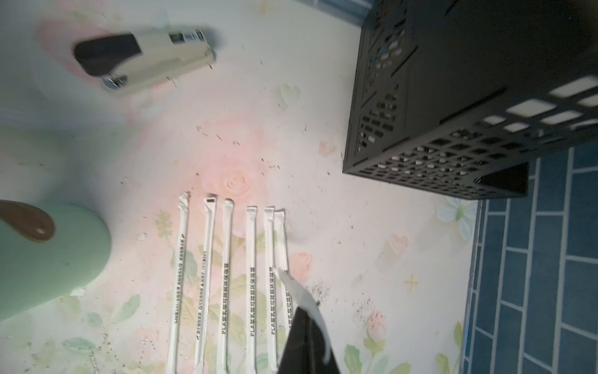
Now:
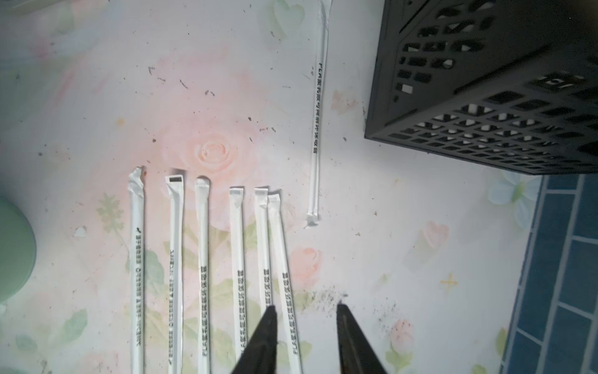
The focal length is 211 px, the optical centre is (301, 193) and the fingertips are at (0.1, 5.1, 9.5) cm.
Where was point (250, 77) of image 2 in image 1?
[263, 133]
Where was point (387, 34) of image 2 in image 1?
[357, 104]
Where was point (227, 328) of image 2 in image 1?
[241, 313]
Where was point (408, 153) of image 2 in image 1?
[374, 183]
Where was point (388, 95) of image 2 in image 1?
[356, 145]
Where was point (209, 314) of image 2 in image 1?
[228, 301]
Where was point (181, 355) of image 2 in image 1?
[205, 333]
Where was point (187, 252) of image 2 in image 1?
[214, 253]
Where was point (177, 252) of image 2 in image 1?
[208, 252]
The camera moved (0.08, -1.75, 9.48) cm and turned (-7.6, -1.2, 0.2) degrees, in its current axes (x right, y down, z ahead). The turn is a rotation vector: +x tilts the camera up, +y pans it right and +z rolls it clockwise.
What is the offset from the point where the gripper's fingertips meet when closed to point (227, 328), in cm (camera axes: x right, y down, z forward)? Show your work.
In image 1: (241, 313)
Lens distortion: small
Without the rotation = (241, 313) rotated by (7.6, 1.2, -0.2) degrees = (250, 278)
Disparity in y = 278 - 328 = -50 px
Pixels from centre = 278 - 193 = 85 px
Depth = (focal length × move down - pixels from centre × move ahead) / disparity = (211 × (-1.75) - 85 × 9.48) / (-50) = (-369.25 - 805.8) / (-50) = -1175.05 / (-50) = 23.5 cm
Right of the camera ≈ -8.4 cm
Down from the camera ≈ 13.9 cm
Offset = (right, down, depth) - fingertips = (-8.4, 13.9, 23.5) - (0.1, 5.1, 9.5) = (-8.5, 8.8, 14.0) cm
Would closing now pinch that exact spot? no
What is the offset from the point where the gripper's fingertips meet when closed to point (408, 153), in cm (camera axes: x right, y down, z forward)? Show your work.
In image 1: (374, 183)
Lens distortion: small
Without the rotation = (374, 183) rotated by (7.6, 1.2, -0.2) degrees = (380, 154)
Disparity in x = 380 - 408 = -28 px
Pixels from centre = 380 - 301 = 79 px
Depth = (focal length × move right - pixels from centre × move ahead) / disparity = (211 × 0.08 - 79 × 9.48) / (-28) = (16.88 - 748.92) / (-28) = -732.04 / (-28) = 26.1 cm
Right of the camera ≈ 13.3 cm
Down from the camera ≈ -4.7 cm
Offset = (right, down, depth) - fingertips = (13.3, -4.7, 26.1) - (0.1, 5.1, 9.5) = (13.2, -9.8, 16.6) cm
Would closing now pinch that exact spot? no
